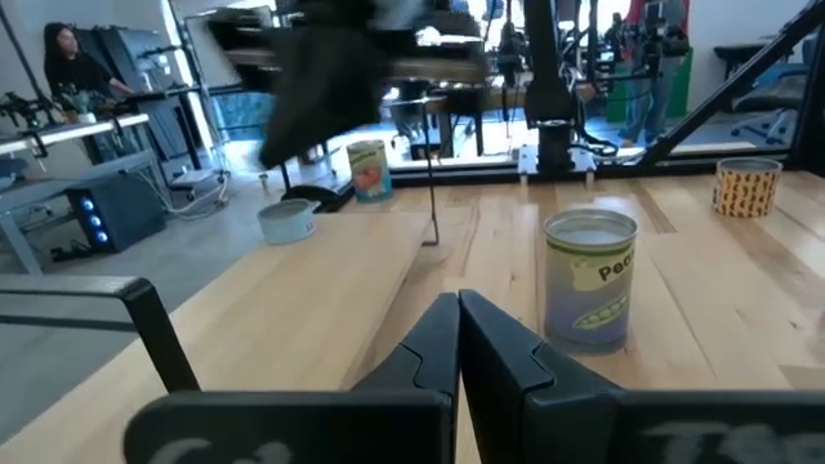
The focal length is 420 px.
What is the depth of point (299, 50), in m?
0.221
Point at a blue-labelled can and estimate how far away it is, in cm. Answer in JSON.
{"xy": [591, 233], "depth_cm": 31.0}
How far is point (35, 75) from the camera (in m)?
3.172
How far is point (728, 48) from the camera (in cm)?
339.8
